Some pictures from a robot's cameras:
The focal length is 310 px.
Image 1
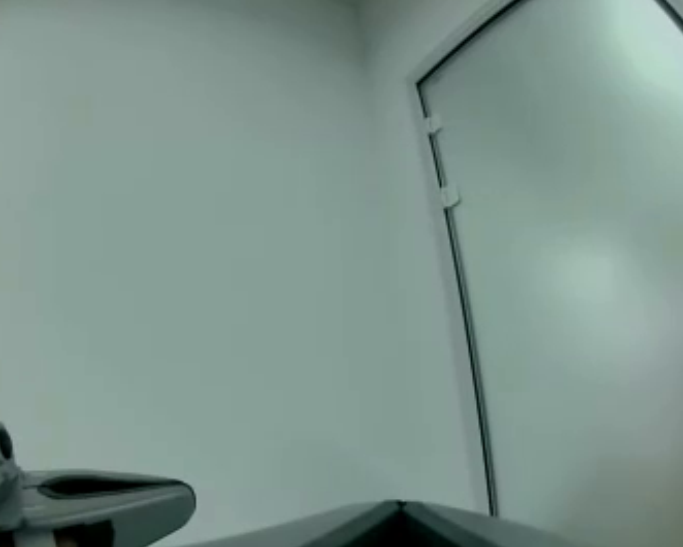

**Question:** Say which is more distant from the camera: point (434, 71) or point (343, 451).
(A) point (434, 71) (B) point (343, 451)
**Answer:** (A) point (434, 71)

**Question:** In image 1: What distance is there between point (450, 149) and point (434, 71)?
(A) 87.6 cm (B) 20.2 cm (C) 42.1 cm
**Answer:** (C) 42.1 cm

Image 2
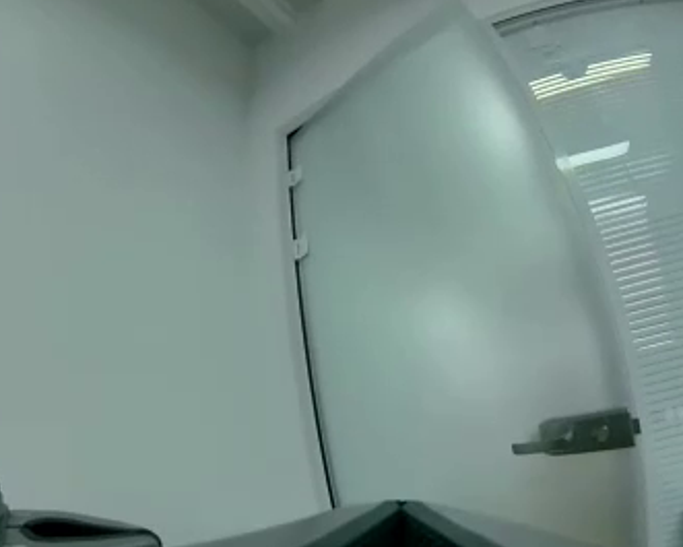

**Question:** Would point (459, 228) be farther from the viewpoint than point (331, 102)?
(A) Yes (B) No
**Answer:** (B) No

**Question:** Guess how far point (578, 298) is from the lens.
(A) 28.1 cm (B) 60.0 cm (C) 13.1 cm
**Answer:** (B) 60.0 cm

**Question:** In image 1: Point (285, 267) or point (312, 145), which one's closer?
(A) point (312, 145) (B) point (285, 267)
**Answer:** (B) point (285, 267)

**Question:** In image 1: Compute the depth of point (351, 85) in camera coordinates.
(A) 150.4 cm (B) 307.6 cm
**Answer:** (A) 150.4 cm

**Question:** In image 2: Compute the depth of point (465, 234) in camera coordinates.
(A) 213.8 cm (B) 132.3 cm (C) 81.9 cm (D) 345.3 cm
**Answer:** (C) 81.9 cm

